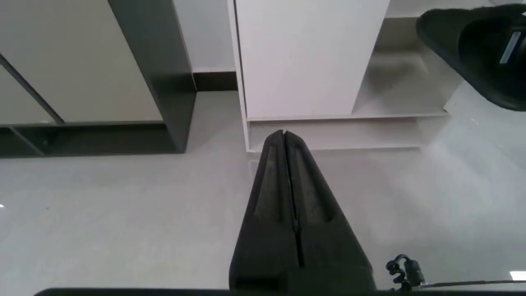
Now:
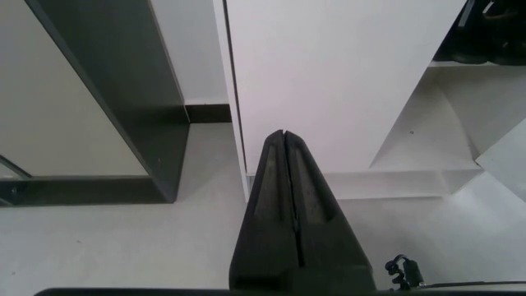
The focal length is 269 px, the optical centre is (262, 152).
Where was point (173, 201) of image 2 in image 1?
[183, 152]
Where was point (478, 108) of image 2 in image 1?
[445, 63]
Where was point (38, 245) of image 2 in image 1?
[67, 188]
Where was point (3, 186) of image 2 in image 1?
[38, 137]
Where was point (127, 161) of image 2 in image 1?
[147, 106]
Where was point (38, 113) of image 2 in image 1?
[79, 55]
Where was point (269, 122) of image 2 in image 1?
[265, 64]
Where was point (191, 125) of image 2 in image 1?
[198, 93]
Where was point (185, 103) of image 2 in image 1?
[193, 70]
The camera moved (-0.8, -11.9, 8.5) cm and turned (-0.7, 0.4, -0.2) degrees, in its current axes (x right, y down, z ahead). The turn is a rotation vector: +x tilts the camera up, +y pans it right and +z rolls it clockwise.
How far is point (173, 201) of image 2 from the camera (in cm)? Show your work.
Match in image 1: (183, 152)
Lens distortion: small
With the camera's turn undone = (183, 152) rotated by (0.7, -0.4, 0.2) degrees = (181, 148)
Parallax in y = 148 - 201 = -53 px
Pixels from centre = 148 - 152 = -4 px
Depth = (focal length * move down - pixels from centre * move ahead) / parallax = (269 * (-11.9) - (-4) * 8.5) / (-53) = (-3201.1 - (-34)) / (-53) = -3167.1 / (-53) = 59.8 cm
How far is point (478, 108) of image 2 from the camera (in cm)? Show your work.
Match in image 1: (445, 63)
Lens distortion: small
With the camera's turn undone = (445, 63) rotated by (0.7, -0.4, 0.2) degrees = (443, 60)
Parallax in y = 60 - 108 = -48 px
Pixels from centre = 60 - 152 = -92 px
Depth = (focal length * move down - pixels from centre * move ahead) / parallax = (269 * (-11.9) - (-92) * 8.5) / (-48) = (-3201.1 - (-782)) / (-48) = -2419.1 / (-48) = 50.4 cm
